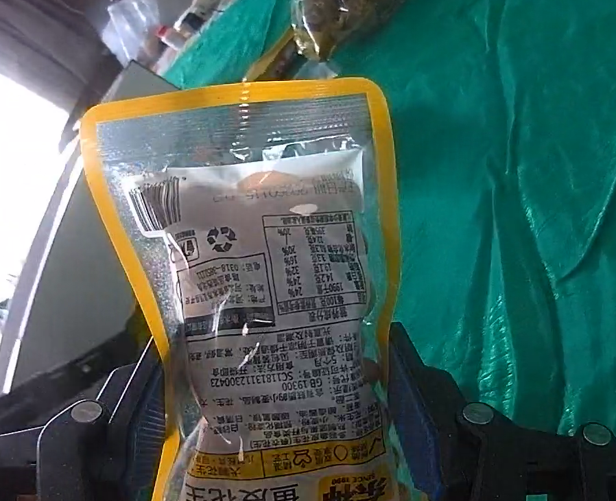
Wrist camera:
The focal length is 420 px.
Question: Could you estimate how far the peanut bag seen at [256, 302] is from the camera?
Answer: Maybe 0.099 meters.

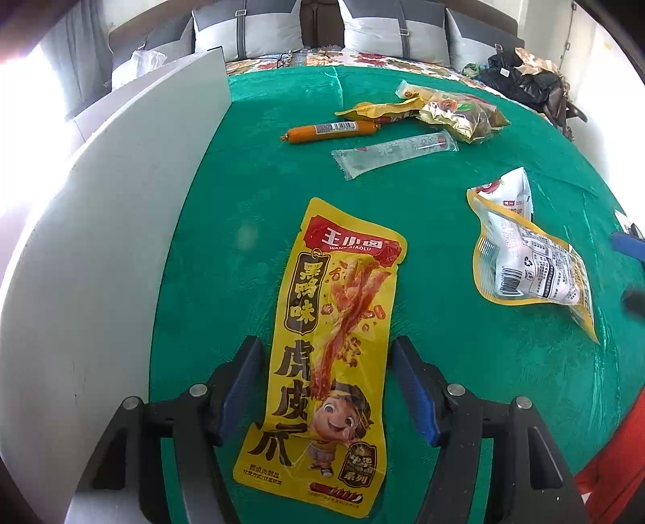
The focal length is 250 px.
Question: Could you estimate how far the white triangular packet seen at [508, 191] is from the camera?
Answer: Maybe 0.142 meters.

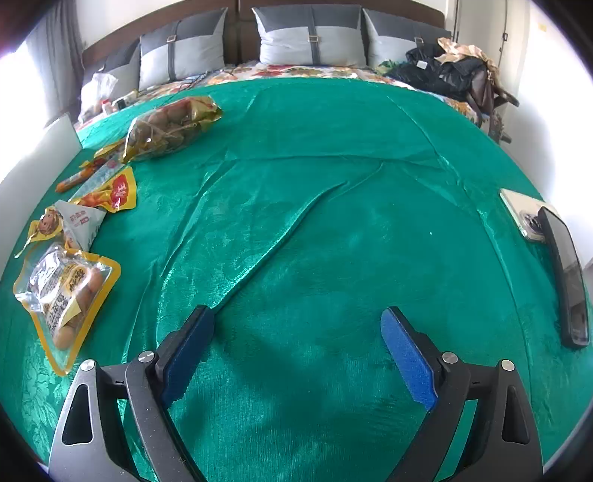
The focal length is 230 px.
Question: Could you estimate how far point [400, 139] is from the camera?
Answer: Maybe 0.235 meters.

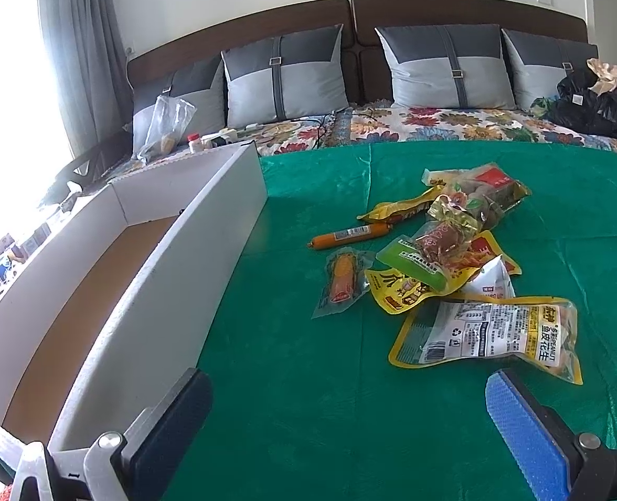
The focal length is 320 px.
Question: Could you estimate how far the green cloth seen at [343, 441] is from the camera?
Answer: Maybe 0.191 meters.

